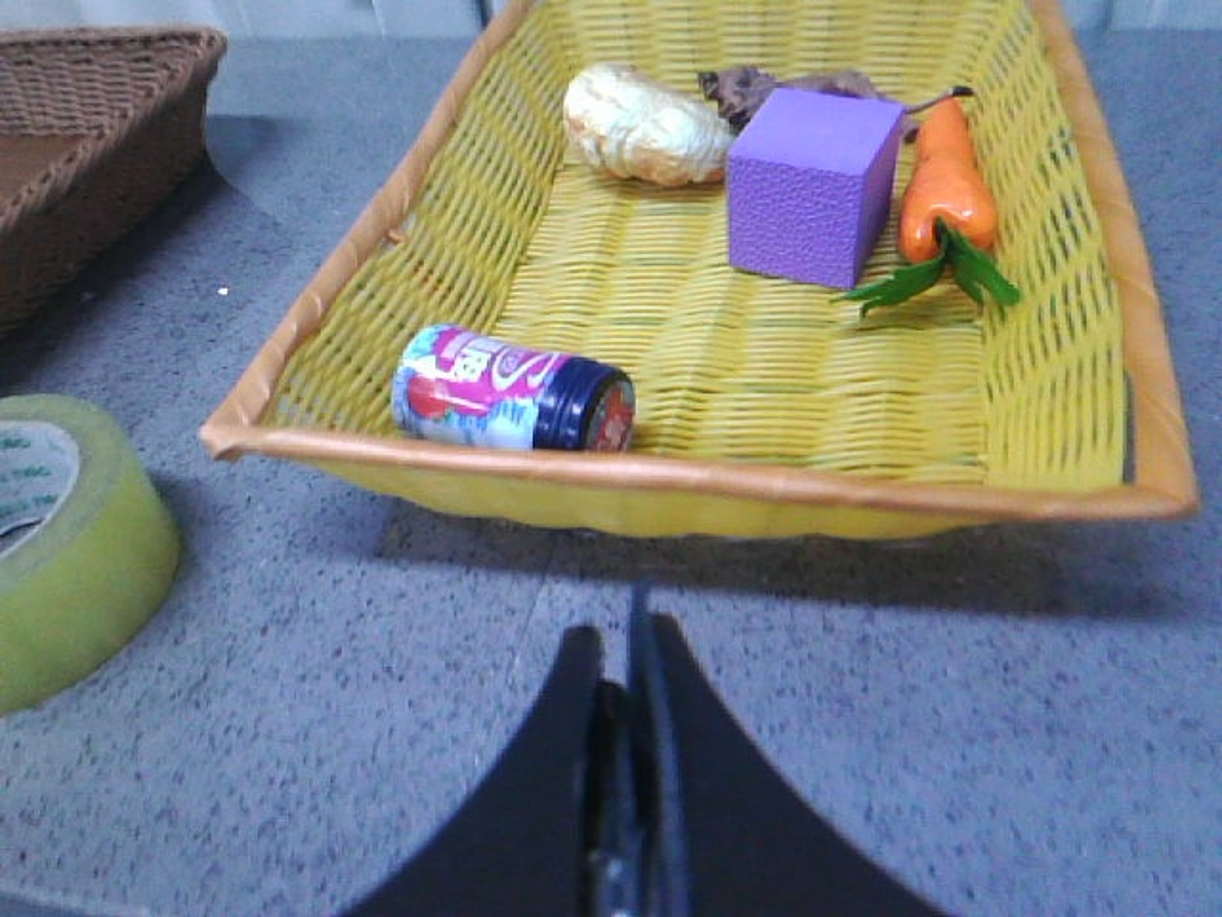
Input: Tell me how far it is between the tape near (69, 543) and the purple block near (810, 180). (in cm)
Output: 30.4 cm.
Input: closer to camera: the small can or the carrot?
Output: The small can.
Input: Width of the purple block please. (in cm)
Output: 7.7 cm.
